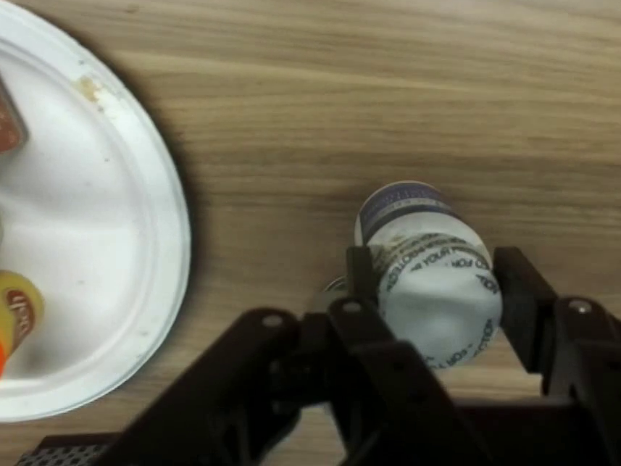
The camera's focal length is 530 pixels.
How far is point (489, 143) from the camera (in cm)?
25.9
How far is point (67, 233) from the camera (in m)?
0.268
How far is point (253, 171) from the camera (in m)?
0.262
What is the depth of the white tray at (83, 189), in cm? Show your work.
True size ~ 19.9 cm
Edges: (3, 0), (81, 405)
Size in the image = sqrt((81 - 3)**2 + (405 - 0)**2) = 412 px
Depth = focal length * true size / size in the image = 530 * 19.9 / 412 = 25.6 cm
